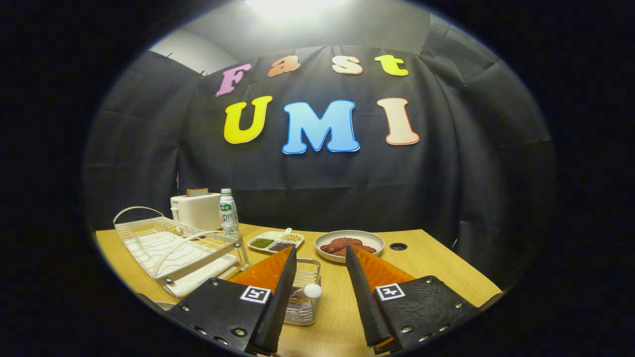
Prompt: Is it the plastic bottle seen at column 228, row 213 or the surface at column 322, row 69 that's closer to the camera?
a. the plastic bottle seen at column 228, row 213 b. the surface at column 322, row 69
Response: a

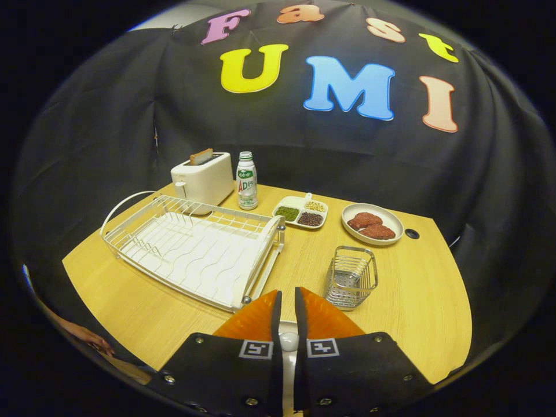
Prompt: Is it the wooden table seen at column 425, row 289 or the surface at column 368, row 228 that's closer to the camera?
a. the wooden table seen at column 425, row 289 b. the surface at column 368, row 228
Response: a

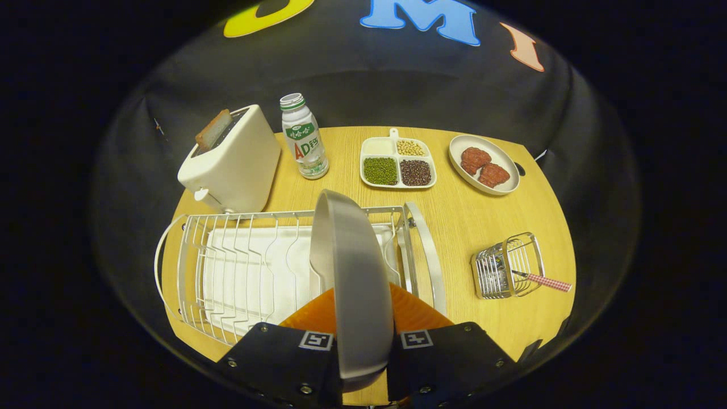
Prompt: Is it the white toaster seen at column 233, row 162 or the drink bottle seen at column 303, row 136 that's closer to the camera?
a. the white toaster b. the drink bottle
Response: a

